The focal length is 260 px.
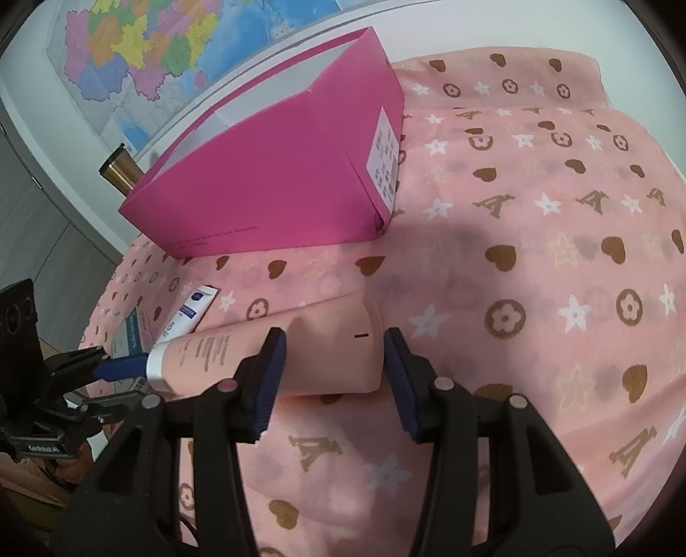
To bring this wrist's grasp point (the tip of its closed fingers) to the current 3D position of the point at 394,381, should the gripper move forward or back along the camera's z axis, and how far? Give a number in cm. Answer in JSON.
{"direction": "back", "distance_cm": 3.7}

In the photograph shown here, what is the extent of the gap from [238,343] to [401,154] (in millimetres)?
197

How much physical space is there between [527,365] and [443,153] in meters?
0.173

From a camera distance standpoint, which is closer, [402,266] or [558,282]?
[558,282]

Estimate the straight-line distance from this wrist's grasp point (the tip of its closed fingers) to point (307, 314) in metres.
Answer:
0.022

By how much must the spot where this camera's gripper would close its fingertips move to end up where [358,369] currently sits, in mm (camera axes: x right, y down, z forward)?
(11, 10, -14)

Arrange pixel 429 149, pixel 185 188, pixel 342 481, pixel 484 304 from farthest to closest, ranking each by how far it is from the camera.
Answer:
pixel 429 149, pixel 185 188, pixel 484 304, pixel 342 481

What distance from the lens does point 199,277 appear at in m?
0.251

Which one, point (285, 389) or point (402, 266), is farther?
point (402, 266)

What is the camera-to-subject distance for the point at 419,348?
0.382 ft

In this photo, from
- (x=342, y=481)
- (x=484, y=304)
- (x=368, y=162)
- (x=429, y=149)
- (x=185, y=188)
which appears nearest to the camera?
(x=342, y=481)

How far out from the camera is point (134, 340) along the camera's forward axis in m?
0.210

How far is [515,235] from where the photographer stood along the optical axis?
0.407ft

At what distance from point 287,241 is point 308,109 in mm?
114

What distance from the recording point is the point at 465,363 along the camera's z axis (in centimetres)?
10.1

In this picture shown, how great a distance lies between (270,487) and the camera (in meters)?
0.099

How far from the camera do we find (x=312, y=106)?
10.0cm

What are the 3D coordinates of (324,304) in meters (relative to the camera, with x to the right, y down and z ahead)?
(-0.004, 0.020, 0.144)

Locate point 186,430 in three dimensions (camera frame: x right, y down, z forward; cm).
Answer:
(-4.6, 5.1, 6.2)

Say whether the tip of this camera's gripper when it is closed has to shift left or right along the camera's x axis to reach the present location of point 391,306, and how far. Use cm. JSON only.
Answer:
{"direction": "right", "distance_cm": 3.0}

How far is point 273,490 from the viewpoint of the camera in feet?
0.319

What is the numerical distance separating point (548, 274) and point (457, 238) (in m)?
0.058

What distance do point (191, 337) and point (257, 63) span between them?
0.391m

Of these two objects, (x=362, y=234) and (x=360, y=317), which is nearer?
(x=360, y=317)

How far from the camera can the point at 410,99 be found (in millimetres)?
270

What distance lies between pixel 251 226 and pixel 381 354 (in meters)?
0.136

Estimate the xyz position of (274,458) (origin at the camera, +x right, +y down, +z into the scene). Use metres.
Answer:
(-0.031, 0.100, 0.110)
